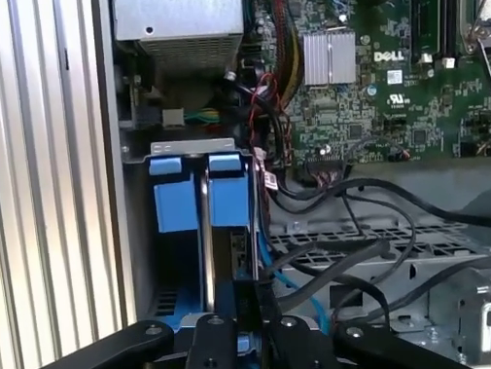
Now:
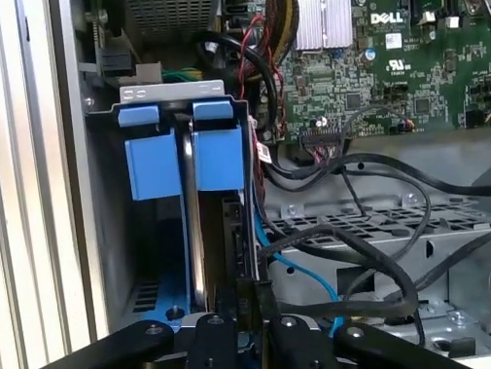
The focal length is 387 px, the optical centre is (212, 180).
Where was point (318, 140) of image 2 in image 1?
[321, 166]
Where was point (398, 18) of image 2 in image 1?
[399, 56]
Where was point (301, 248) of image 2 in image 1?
[299, 268]
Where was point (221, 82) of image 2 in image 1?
[232, 140]
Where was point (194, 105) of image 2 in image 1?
[210, 158]
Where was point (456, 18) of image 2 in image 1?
[452, 60]
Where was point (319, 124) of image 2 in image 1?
[323, 151]
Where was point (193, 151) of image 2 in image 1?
[208, 193]
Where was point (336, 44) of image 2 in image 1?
[341, 80]
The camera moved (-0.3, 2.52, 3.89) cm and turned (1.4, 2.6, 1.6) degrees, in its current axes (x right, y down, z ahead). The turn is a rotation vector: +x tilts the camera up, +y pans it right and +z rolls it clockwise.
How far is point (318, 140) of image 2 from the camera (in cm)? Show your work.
Match in image 1: (321, 166)
Lens distortion: small
Corrected for the turn = (321, 166) rotated by (-1.4, -2.6, -1.6) degrees = (302, 173)
Parallax in y = 173 - 140 = 33 px
Pixels from centre = 173 - 180 = -7 px
Depth = (focal length * move down - pixels from centre * move ahead) / parallax = (387 * 2.52 - (-7) * 3.89) / 33 = (975.24 - (-27.23)) / 33 = 1002.47 / 33 = 30.4 cm
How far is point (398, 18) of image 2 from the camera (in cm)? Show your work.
Match in image 1: (399, 56)
Lens distortion: small
Corrected for the turn = (399, 56) rotated by (-1.4, -2.6, -1.6) degrees = (373, 64)
Parallax in y = 64 - 18 = 46 px
Pixels from centre = 64 - 180 = -116 px
Depth = (focal length * move down - pixels from centre * move ahead) / parallax = (387 * 2.52 - (-116) * 3.89) / 46 = (975.24 - (-451.24)) / 46 = 1426.48 / 46 = 31.0 cm
